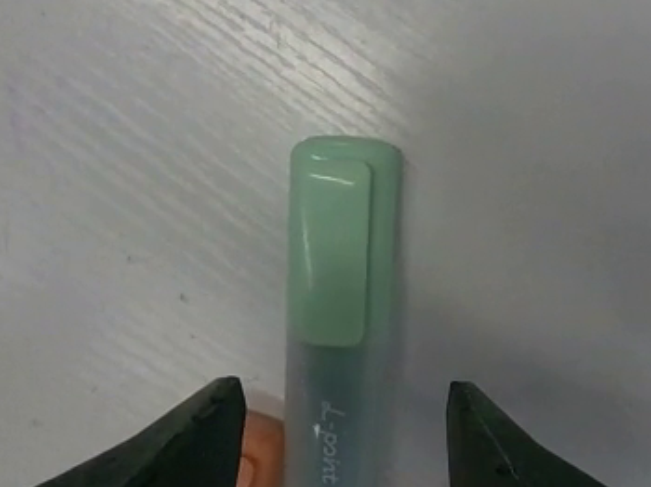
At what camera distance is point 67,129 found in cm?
17.9

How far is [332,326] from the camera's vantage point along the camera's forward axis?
0.167 m

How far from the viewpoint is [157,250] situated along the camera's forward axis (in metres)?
0.180

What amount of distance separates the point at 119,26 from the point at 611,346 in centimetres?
13.6

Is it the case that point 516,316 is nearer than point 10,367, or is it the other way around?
point 516,316

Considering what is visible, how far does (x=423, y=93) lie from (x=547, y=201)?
3.7 cm

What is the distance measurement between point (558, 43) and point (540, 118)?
1.6 centimetres

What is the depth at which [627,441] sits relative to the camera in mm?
170

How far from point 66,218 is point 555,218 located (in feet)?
0.383

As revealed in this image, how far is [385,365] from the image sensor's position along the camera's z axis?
17.6 cm

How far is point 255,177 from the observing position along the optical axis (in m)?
0.174

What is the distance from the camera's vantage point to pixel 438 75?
0.164m

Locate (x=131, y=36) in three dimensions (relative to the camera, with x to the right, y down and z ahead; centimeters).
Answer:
(-4.4, -4.7, 17.3)

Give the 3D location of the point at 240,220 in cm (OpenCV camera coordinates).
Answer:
(-2.0, -0.5, 17.6)

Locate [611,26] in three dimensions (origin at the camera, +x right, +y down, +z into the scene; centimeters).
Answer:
(6.2, -4.7, 15.7)

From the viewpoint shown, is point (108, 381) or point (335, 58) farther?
point (108, 381)

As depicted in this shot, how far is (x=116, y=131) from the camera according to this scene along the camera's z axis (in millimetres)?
177

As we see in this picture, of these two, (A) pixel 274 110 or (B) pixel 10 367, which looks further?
(B) pixel 10 367

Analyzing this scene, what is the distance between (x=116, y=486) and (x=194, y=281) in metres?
0.094

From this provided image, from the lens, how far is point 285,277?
17.7 cm

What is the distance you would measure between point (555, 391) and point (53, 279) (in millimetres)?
127
